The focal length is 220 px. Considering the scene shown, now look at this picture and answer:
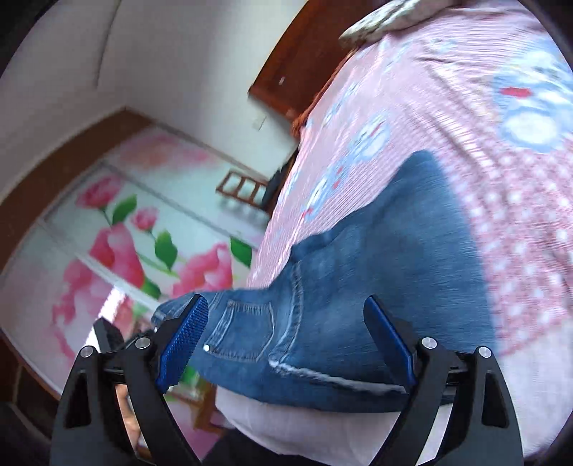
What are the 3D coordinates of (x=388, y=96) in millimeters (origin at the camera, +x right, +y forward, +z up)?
(224, 379, 320)

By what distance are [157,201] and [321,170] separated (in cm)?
154.4

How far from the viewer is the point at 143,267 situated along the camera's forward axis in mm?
1295

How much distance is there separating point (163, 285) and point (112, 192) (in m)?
0.934

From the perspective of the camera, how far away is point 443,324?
10.3cm

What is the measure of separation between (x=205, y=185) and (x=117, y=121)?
147.5cm

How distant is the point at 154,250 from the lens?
4.599ft

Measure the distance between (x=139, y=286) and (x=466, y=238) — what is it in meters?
1.588

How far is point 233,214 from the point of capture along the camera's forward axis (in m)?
1.914

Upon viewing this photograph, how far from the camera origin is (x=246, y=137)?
2.078 metres

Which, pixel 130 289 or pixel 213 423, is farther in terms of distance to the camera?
pixel 130 289

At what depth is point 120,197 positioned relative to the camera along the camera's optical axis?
141.1 cm

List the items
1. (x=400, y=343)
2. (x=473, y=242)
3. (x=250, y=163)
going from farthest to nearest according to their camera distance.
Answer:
(x=250, y=163), (x=473, y=242), (x=400, y=343)

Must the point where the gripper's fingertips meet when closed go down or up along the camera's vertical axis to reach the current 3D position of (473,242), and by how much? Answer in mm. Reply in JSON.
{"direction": "up", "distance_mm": 35}

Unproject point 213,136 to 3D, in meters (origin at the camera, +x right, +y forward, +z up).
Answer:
(-0.792, 2.119, 1.119)

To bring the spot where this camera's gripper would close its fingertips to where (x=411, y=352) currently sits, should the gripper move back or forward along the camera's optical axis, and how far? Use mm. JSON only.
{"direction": "back", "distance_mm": 64}

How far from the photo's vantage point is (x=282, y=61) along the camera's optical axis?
1419mm

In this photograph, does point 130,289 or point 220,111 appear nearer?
point 130,289

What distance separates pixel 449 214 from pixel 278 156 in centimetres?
220.4

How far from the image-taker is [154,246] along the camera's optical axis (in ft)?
4.626

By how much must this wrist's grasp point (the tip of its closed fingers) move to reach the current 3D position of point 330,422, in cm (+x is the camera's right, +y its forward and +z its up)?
(3.5, 0.9, -11.7)

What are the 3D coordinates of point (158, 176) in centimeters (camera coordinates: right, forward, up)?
(-115.7, 169.9, 57.2)

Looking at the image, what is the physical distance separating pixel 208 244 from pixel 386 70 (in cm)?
159.6

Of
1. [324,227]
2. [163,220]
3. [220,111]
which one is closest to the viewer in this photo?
[324,227]

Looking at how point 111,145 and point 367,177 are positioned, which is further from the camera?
point 111,145

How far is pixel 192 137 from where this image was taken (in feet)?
7.045

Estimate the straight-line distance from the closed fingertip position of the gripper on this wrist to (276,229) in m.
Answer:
0.571
